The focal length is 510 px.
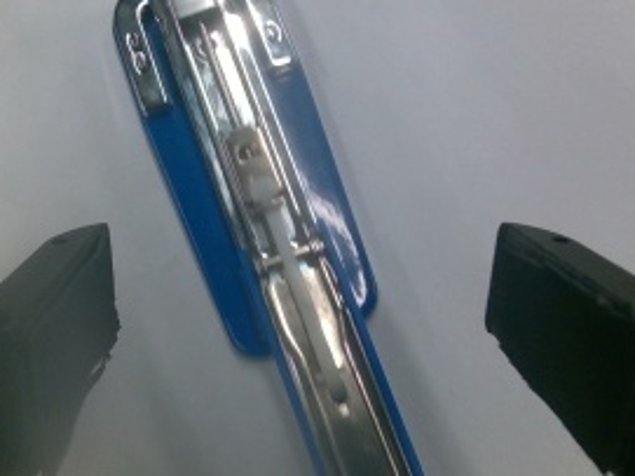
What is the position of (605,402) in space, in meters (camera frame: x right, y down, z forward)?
(0.040, 0.023, 0.077)

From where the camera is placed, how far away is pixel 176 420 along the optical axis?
15.5 cm

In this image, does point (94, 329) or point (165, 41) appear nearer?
point (94, 329)

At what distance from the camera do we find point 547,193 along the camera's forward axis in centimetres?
17.9

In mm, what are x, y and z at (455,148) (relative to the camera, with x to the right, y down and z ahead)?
(46, -30, 179)

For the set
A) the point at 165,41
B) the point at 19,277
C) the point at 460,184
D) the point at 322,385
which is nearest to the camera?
the point at 19,277

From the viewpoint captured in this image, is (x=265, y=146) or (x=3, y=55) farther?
(x=3, y=55)

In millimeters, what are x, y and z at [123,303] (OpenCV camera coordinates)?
(-63, 21, 159)

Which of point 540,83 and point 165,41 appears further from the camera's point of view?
point 540,83

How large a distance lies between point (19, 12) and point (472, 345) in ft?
0.65

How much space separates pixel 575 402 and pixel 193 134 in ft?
0.39

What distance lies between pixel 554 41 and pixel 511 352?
0.14 m

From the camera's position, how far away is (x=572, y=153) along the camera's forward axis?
0.598 feet

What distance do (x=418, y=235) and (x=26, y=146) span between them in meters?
0.14

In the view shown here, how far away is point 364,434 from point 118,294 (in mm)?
87

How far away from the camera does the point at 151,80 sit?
0.16 metres

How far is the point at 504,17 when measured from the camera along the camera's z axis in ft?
0.62

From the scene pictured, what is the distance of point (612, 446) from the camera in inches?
3.00

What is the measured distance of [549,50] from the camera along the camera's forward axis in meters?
0.19

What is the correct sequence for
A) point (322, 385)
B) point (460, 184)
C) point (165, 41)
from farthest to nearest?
point (460, 184)
point (165, 41)
point (322, 385)

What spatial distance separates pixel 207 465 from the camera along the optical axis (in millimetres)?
153

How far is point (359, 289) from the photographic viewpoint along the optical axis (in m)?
0.16

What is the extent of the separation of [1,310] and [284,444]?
0.11 metres
